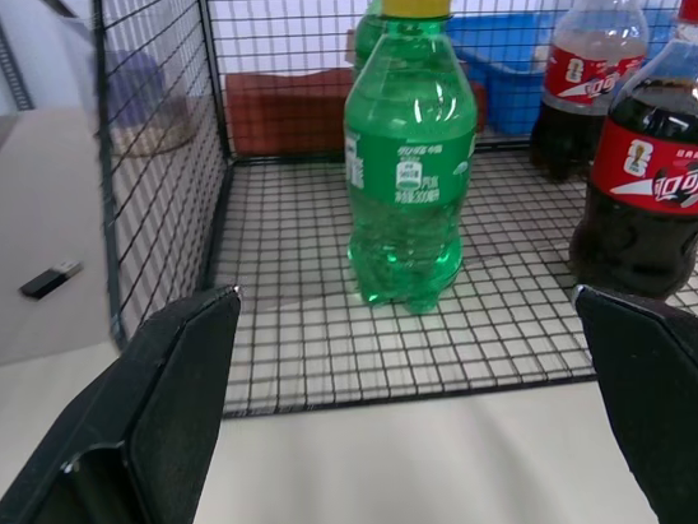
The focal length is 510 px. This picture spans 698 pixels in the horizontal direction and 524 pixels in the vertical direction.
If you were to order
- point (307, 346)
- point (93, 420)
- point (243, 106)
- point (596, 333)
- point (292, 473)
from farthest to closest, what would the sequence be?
point (243, 106), point (307, 346), point (292, 473), point (596, 333), point (93, 420)

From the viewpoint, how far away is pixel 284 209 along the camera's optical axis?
380 mm

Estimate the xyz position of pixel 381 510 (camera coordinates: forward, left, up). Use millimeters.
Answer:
(196, -13, -99)

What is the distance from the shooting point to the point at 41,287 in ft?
1.004

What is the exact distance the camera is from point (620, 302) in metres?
0.088

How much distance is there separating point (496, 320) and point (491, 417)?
6.7cm

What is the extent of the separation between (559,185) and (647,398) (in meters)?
0.360

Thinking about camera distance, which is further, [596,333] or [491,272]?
[491,272]

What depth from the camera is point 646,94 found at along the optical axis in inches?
8.71

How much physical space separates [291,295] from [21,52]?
639 millimetres

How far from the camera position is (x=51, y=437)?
0.200 feet

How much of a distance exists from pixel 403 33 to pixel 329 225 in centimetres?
16.6

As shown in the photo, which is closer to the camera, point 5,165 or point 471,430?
point 471,430

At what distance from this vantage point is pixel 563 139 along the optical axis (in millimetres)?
375

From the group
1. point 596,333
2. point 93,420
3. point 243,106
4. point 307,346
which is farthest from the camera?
point 243,106

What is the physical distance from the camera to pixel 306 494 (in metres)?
0.203

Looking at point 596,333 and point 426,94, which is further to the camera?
point 426,94

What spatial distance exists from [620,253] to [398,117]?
0.134m

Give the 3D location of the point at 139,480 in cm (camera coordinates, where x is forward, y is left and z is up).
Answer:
(6.1, 2.6, -2.7)

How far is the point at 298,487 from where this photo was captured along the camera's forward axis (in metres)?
0.205

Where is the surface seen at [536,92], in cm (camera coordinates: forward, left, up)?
(43.1, -16.2, 14.7)

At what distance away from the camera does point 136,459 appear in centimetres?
6.1

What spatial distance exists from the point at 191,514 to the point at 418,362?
189mm
